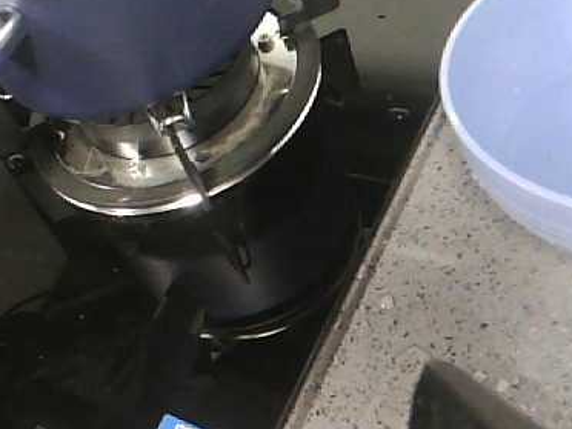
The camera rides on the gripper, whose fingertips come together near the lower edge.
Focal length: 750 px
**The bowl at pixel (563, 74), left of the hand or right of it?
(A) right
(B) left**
(A)

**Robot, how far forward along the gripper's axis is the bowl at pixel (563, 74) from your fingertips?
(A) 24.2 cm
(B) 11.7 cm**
(A)

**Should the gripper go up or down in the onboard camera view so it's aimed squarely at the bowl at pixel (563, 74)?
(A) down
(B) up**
(B)

